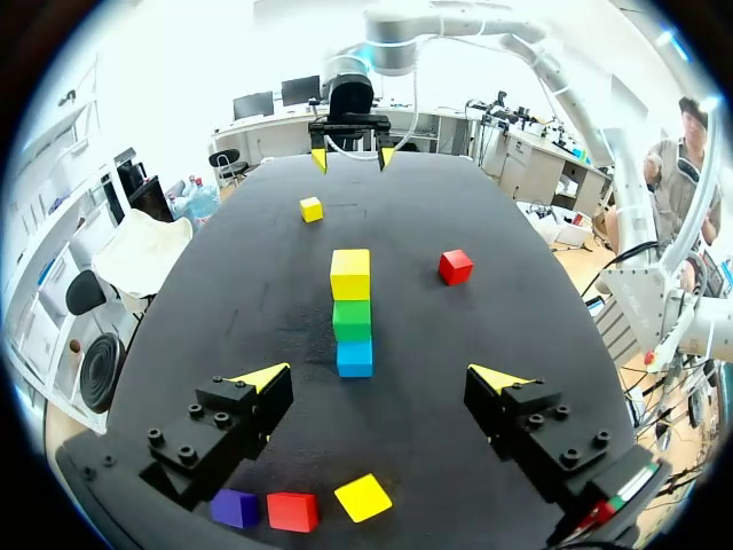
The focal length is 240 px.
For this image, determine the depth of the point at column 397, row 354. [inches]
9.2 in, roughly.

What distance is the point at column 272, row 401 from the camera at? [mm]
80 mm.

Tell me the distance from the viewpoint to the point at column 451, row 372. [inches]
Depth: 8.6 in.

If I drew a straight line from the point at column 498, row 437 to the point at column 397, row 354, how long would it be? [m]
0.169 m

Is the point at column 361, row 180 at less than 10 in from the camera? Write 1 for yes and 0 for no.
0

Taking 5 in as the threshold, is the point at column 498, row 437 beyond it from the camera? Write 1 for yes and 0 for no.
0

